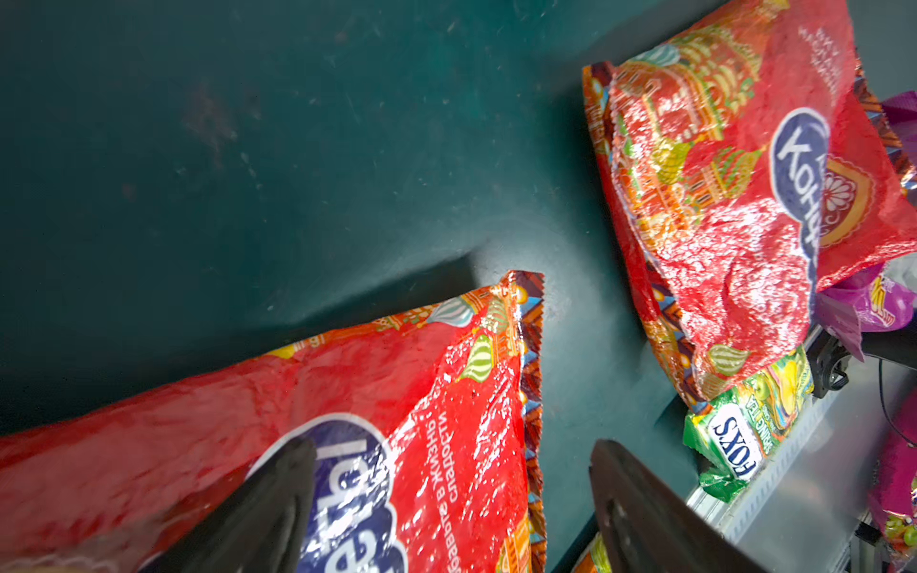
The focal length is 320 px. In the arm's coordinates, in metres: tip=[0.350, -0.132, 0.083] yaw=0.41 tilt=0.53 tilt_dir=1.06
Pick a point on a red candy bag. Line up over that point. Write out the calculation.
Red candy bag: pixel (412, 395)
Where the gripper would land: (421, 409)
Offset right in the image ≈ -0.003 m
Offset up in the image ≈ 0.005 m
Image right, in the arm's axes = (cos(yaw), sin(yaw)) = (cos(0.41), sin(0.41)) = (0.917, 0.399)
Image up, in the arm's axes = (-sin(yaw), cos(yaw)) = (-0.399, 0.917)
Move = offset right × image right + offset up × image up = -0.003 × (0.917, 0.399) + 0.005 × (-0.399, 0.917) = (-0.005, 0.003) m
Target = tip + move = (0.350, -0.132) + (-0.005, 0.003) = (0.345, -0.129) m
Length of the move = √((-0.005)² + 0.003²) = 0.006 m
Already lined up (within 0.02 m)? 0.006 < 0.02, so yes
